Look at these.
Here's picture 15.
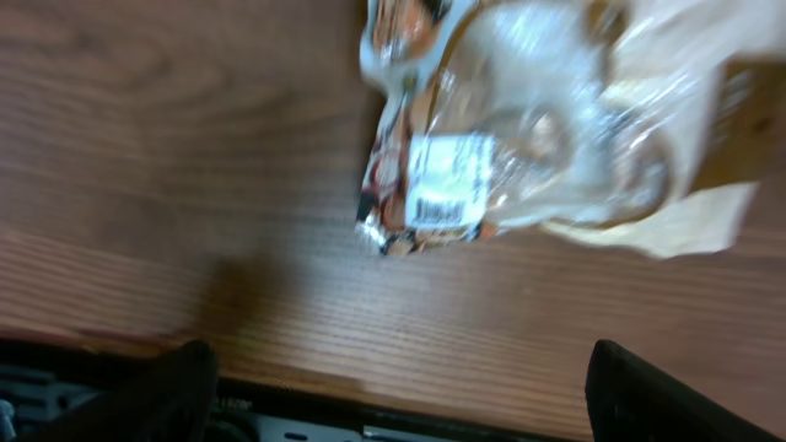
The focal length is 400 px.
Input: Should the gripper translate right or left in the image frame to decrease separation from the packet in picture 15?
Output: Right.
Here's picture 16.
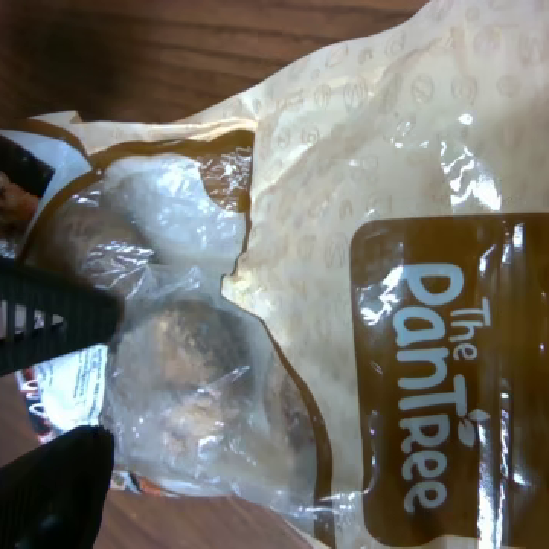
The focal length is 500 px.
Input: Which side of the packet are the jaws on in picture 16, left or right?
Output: Left.
